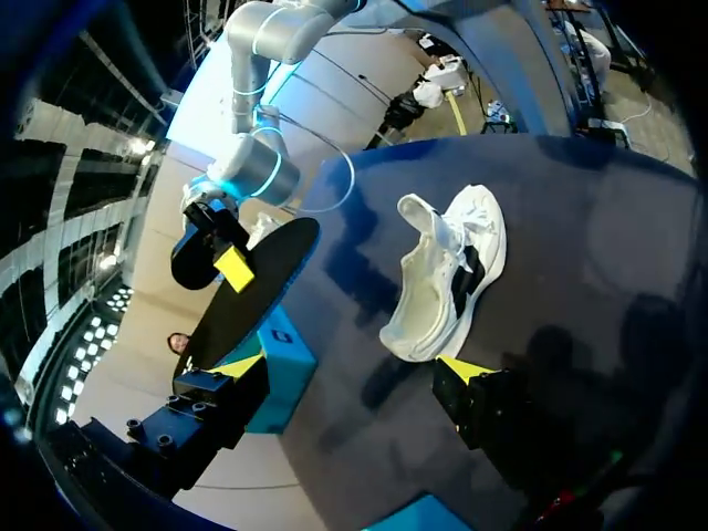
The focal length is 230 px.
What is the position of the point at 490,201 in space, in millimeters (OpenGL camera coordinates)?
(204, 102, -290)

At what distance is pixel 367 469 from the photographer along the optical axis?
32.6 centimetres

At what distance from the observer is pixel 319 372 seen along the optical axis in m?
0.541

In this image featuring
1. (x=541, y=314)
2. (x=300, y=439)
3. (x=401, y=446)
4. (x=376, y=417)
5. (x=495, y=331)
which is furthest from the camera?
(x=300, y=439)

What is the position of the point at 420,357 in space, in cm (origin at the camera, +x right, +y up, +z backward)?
(9.2, -11.6, -28.8)

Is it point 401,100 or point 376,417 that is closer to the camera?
point 376,417

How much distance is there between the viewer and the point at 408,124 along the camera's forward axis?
2016mm

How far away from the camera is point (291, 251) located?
0.185 meters

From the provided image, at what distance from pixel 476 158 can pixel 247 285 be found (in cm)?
46.6

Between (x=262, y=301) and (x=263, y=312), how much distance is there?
1.1 centimetres

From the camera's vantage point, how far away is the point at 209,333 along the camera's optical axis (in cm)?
17.7

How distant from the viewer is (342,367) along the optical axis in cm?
48.6

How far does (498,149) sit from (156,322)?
9.893 ft

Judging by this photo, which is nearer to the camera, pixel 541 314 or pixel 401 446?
pixel 541 314

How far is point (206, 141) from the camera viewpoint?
1276 millimetres

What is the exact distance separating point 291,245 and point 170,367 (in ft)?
7.667

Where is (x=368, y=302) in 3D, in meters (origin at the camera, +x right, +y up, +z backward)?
(0.036, -0.067, -0.497)

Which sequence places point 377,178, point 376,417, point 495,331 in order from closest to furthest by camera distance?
point 495,331 < point 376,417 < point 377,178

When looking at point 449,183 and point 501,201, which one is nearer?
point 501,201

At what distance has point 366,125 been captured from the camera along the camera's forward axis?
212.4 centimetres

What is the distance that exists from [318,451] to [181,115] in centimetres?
202.1

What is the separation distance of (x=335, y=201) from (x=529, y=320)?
69.4 centimetres

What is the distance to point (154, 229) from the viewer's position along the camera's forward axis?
5.770 feet
